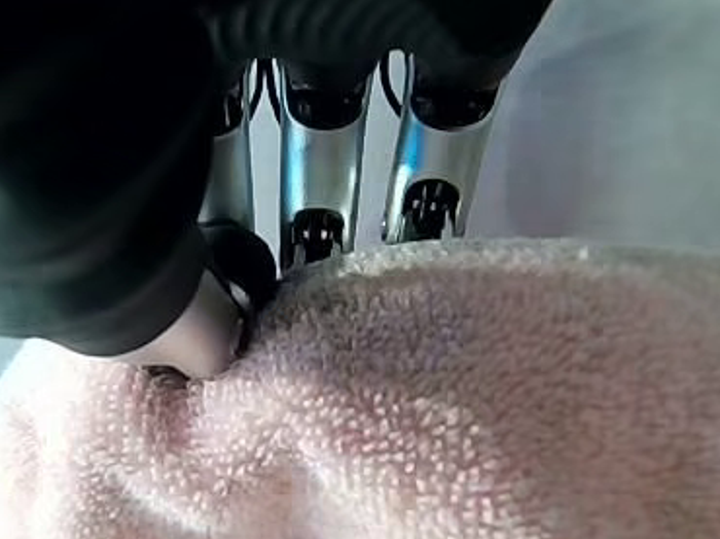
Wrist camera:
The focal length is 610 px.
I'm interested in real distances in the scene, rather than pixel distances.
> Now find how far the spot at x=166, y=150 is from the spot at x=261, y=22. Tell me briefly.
Estimated: 2.1 cm.
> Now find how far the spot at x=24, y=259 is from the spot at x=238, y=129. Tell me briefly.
Estimated: 6.2 cm.
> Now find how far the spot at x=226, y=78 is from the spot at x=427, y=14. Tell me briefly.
Estimated: 2.6 cm.
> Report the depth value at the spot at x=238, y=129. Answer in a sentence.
That's 11.6 cm.
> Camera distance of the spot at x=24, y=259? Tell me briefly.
Estimated at 6.0 cm.
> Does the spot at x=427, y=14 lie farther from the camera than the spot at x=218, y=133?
No
